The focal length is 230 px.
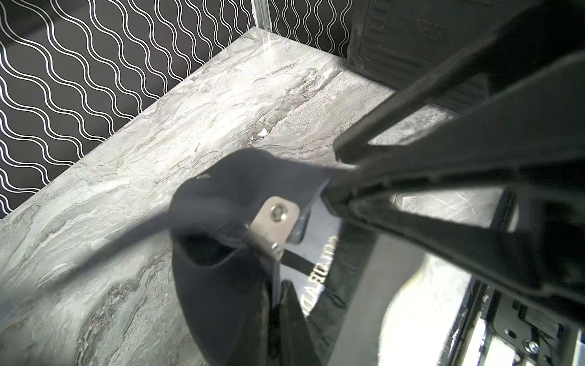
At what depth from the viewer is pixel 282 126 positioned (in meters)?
0.48

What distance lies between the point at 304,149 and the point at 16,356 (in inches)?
20.79

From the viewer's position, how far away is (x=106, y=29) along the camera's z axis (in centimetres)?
40.9

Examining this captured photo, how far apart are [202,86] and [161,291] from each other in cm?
44.8

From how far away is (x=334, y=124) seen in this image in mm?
472

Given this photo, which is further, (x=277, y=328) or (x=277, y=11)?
(x=277, y=11)

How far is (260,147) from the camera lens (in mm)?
455

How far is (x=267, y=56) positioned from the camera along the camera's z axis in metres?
0.60

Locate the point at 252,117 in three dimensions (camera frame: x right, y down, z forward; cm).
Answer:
(-9.1, -13.9, 49.6)

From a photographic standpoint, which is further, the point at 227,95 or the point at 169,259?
the point at 227,95

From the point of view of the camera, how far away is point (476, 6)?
0.33 meters

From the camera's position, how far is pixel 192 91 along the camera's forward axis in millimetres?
555

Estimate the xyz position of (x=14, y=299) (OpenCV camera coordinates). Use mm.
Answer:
(-451, 177, 347)

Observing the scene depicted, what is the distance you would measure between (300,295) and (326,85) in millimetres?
507

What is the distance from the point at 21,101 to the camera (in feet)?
1.20

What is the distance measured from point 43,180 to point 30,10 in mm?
312

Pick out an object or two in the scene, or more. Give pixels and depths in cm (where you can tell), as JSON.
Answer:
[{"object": "dark strap", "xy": [114, 247], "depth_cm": 37.7}, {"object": "silver metal buckle", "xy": [273, 219]}]

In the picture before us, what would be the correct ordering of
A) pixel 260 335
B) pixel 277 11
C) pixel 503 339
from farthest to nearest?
pixel 277 11, pixel 503 339, pixel 260 335
